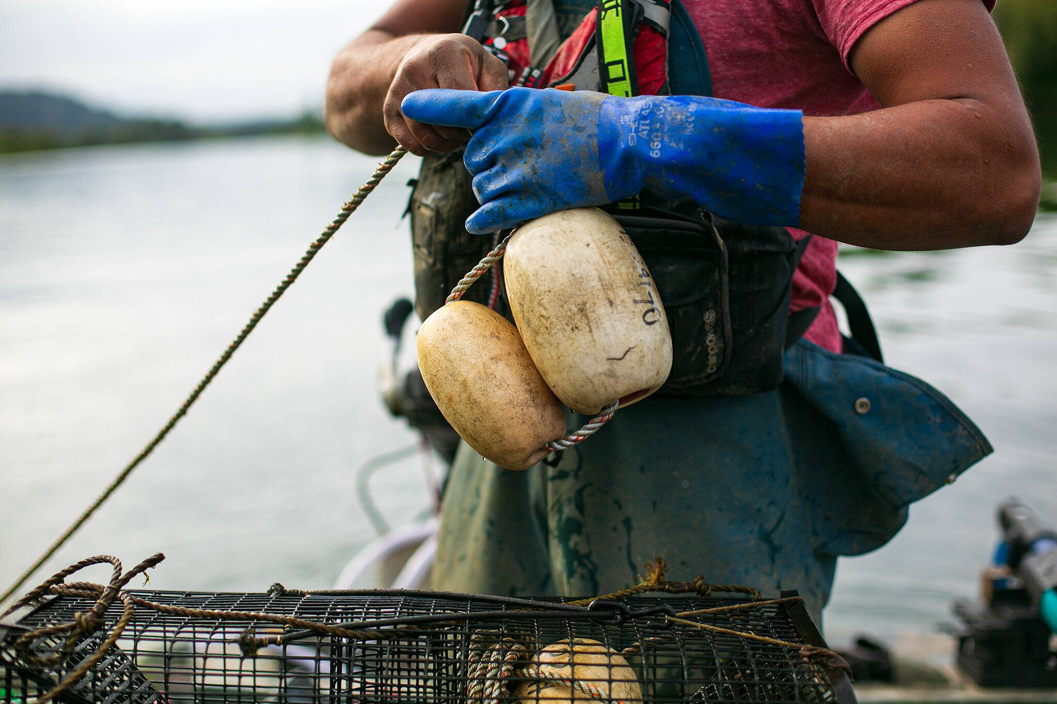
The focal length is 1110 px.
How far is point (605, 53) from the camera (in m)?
0.843
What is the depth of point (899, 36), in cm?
76.6
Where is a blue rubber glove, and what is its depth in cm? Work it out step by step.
Position in the image: (621, 151)
Opposite edges: (405, 113), (801, 164)
Size in the image = sqrt((801 - 405)**2 + (164 - 113)**2) = 399 px
Real size ~ 28.2 cm
Depth = focal length * real size / size in the image = 1110 * 28.2 / 399 = 78.5 cm
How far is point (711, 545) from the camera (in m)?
0.958
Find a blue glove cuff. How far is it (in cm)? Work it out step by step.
Position in the image: (706, 155)
Opposite edges: (598, 132), (803, 174)
Size in the image = sqrt((803 - 598)**2 + (174 - 132)**2) = 209 px
Real size ~ 14.4 cm
Depth = focal length * real size / size in the image = 1110 * 14.4 / 209 = 76.5 cm
